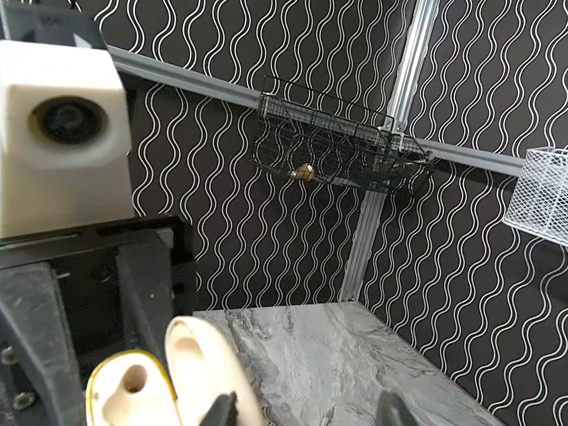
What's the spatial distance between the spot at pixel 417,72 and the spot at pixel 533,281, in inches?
19.6 inches
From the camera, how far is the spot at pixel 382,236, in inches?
34.8 inches
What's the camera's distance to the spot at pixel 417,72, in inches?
32.1 inches
